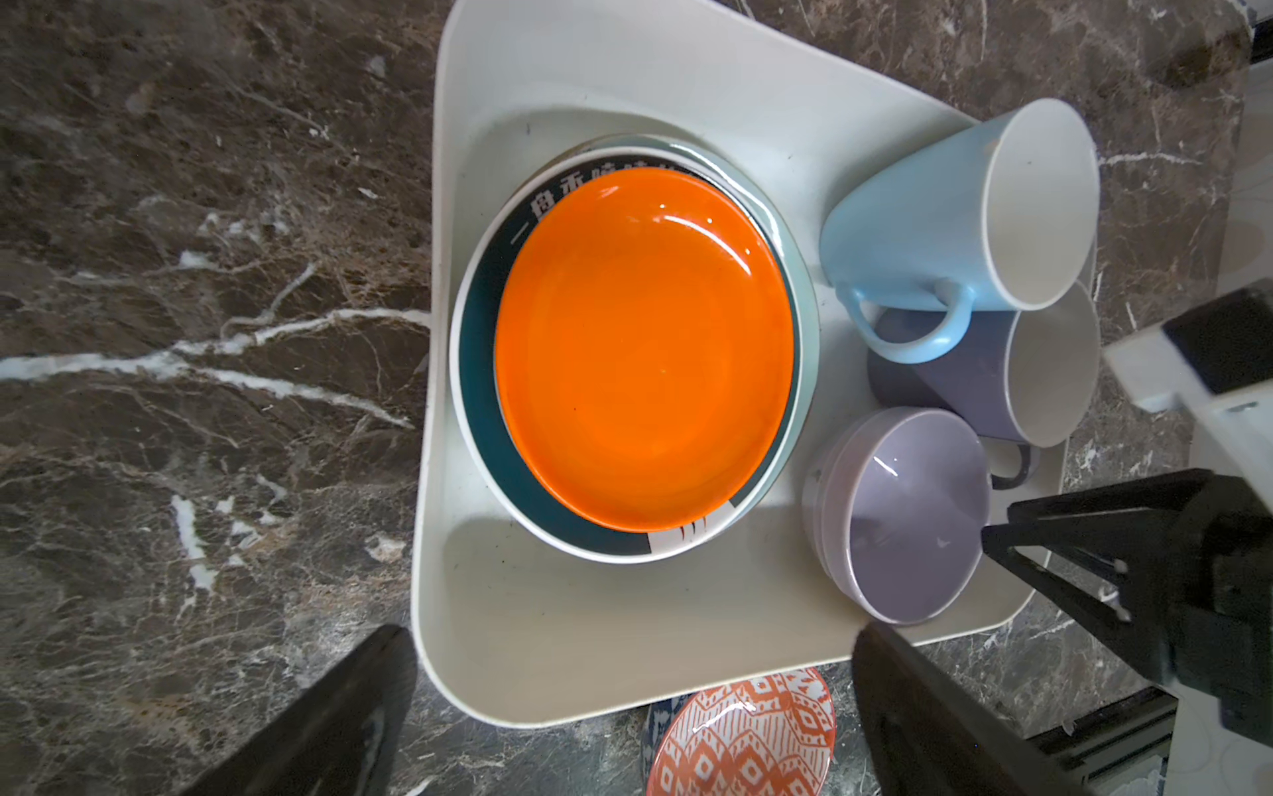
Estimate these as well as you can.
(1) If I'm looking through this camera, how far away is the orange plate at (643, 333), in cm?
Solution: 20.8 cm
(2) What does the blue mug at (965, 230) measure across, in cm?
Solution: 8.1 cm
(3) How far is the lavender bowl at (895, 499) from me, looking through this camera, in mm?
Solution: 298 mm
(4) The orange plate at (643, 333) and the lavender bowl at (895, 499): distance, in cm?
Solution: 21.4 cm
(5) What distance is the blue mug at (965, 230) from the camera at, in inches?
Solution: 7.5 in
